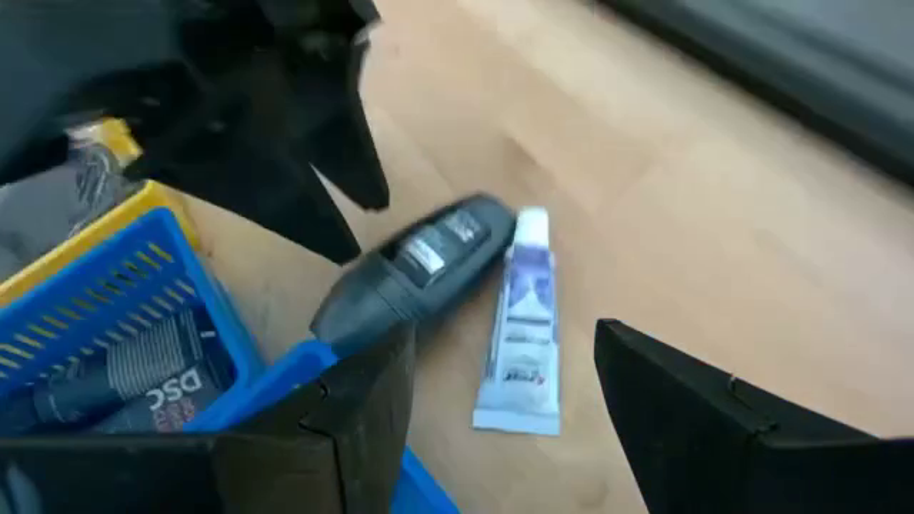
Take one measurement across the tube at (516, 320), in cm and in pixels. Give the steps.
Actual size ≈ 10.0 cm
Edge pixels: (516, 213), (516, 433)
Size in pixels = 433 − 213 = 220 px
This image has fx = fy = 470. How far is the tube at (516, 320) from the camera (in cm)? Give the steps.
Depth = focal length × actual size / size in pixels = 470 × 10.0 / 220 = 21.4 cm
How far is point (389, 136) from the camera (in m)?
0.292
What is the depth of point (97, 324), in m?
0.229
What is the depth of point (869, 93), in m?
0.222
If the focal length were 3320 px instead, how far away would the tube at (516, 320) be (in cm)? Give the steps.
Depth = focal length × actual size / size in pixels = 3320 × 10.0 / 220 = 150.9 cm
